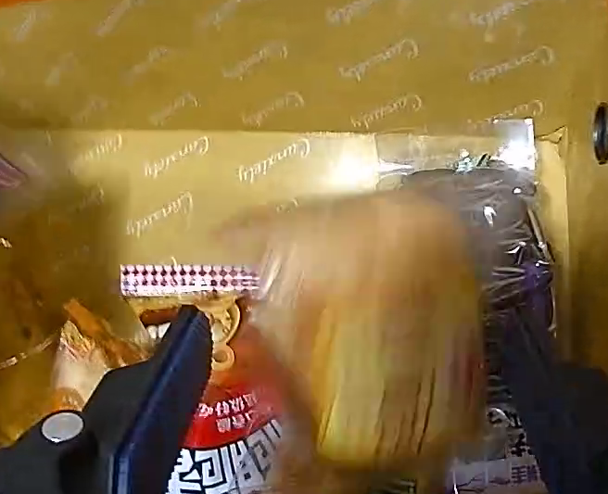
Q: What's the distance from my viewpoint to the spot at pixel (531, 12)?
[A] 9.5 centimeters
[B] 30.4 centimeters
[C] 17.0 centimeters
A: [C] 17.0 centimeters
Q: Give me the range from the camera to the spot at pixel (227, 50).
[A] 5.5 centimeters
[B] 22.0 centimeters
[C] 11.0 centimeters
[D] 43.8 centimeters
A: [B] 22.0 centimeters
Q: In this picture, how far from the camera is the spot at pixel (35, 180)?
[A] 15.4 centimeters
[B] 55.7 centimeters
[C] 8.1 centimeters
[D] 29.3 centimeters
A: [D] 29.3 centimeters
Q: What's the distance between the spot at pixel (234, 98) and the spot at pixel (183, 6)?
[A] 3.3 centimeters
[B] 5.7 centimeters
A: [B] 5.7 centimeters
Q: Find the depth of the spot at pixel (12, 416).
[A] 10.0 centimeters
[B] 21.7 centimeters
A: [B] 21.7 centimeters
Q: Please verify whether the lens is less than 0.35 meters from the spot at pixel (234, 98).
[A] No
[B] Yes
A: [B] Yes
